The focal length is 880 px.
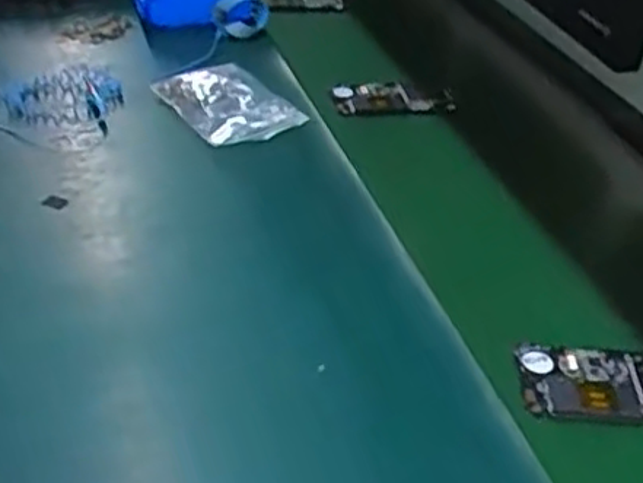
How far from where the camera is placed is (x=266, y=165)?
0.749m

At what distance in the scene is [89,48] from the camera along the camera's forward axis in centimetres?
96.9

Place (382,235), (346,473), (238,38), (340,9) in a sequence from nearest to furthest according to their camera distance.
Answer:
(346,473)
(382,235)
(238,38)
(340,9)

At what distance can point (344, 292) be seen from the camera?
62.4 centimetres

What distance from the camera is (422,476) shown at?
510mm

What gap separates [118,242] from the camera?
2.224 feet

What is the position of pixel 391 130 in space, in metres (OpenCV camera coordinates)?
(0.070, -0.111, 0.883)

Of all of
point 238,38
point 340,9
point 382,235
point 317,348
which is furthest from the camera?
point 340,9

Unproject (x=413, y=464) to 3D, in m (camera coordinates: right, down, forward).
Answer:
(0.053, 0.129, 0.515)

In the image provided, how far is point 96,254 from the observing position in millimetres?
664

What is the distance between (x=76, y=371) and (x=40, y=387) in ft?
0.082

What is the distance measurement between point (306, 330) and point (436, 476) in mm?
139

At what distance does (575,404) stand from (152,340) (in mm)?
279

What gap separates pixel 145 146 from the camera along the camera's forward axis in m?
0.808

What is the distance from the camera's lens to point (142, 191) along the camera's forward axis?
74.0 cm

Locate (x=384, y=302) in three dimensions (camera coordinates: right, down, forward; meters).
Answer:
(0.044, 0.043, 0.618)

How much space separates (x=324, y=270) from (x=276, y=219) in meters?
0.070

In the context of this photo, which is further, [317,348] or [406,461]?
[317,348]

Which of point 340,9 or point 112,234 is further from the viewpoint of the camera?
point 340,9

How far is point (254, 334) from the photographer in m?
0.598

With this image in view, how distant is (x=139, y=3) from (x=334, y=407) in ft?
2.022

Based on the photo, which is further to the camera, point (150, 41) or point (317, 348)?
point (150, 41)

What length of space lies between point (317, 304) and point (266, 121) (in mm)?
255
